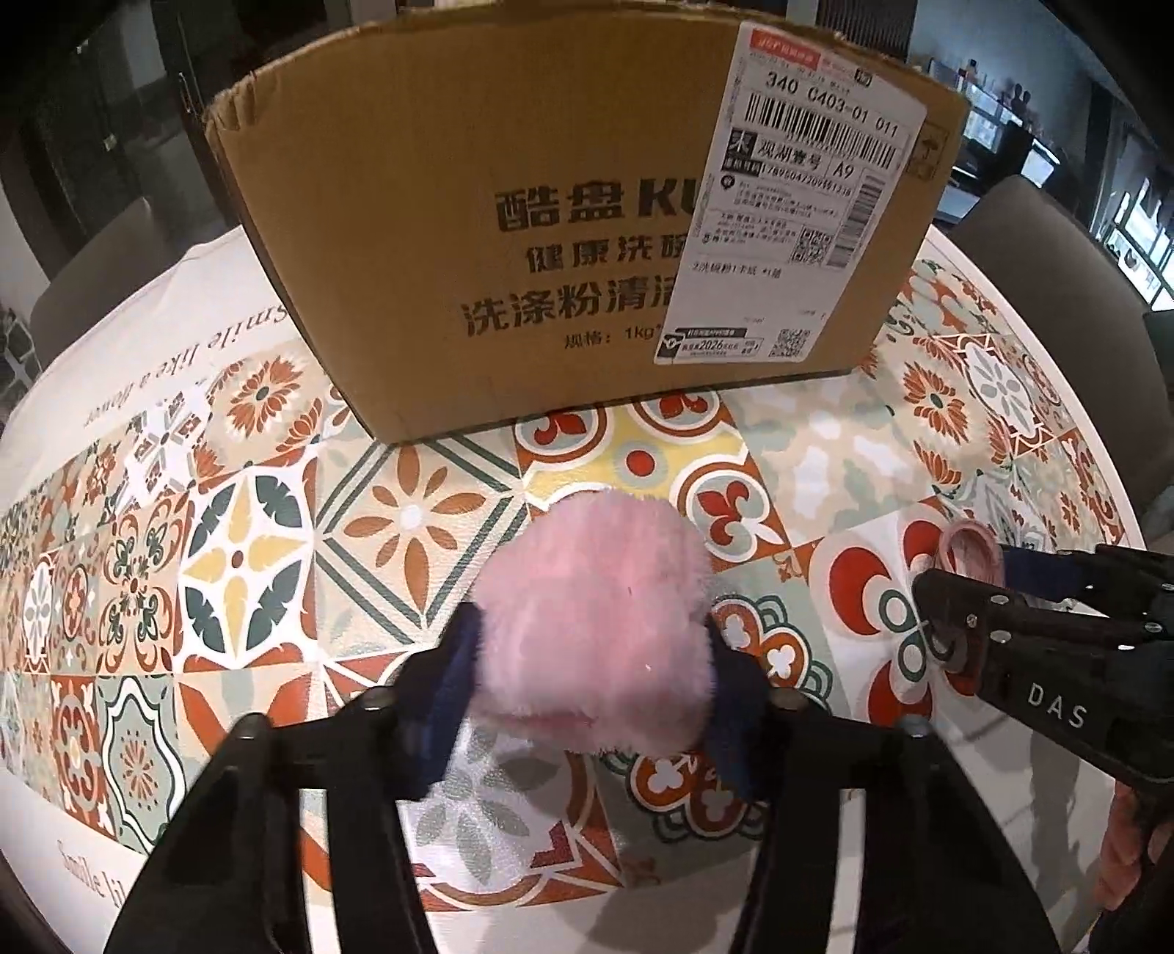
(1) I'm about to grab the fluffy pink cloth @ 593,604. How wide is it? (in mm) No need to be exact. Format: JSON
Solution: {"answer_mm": 51}
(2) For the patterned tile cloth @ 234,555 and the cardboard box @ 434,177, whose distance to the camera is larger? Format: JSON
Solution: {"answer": "patterned tile cloth"}
